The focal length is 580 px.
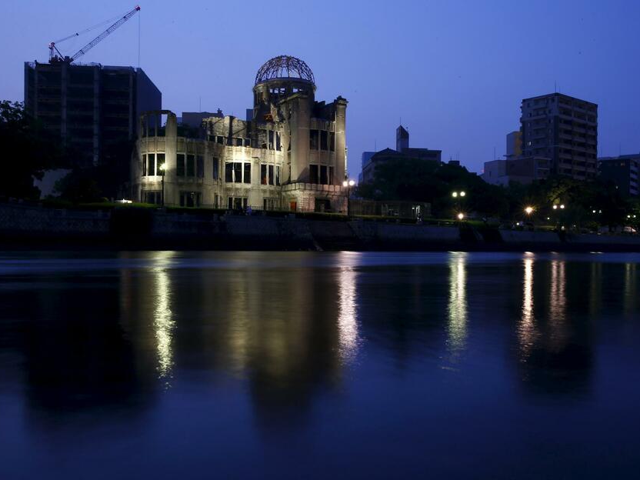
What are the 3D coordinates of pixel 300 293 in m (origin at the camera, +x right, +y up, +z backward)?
(-0.44, -1.21, -13.10)

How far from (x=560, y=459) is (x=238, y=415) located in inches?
81.4

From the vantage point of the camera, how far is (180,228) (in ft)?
165

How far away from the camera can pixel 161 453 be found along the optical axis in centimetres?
331

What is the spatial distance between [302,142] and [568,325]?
66860 mm

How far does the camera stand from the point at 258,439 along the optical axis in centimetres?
353

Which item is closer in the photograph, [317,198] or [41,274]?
[41,274]

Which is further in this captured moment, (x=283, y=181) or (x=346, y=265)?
(x=283, y=181)

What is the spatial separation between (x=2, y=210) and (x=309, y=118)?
136 feet

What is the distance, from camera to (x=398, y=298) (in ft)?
40.5

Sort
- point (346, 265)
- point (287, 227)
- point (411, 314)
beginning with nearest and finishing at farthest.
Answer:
1. point (411, 314)
2. point (346, 265)
3. point (287, 227)

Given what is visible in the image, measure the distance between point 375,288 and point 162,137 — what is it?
57.9m

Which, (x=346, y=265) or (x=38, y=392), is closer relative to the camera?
(x=38, y=392)

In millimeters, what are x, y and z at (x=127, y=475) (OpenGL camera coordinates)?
(-1009, -1235, -3033)

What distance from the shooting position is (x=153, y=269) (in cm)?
2104

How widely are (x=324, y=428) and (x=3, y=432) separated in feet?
6.62

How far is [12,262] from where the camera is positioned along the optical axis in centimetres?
2441

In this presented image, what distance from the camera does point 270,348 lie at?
656cm

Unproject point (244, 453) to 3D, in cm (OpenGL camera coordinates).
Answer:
(-44, -123, -332)

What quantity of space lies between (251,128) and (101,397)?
72.9m

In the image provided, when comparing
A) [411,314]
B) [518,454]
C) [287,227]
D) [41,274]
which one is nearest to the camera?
[518,454]

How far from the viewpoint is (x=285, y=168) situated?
7563cm

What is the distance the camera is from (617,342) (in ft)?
23.2
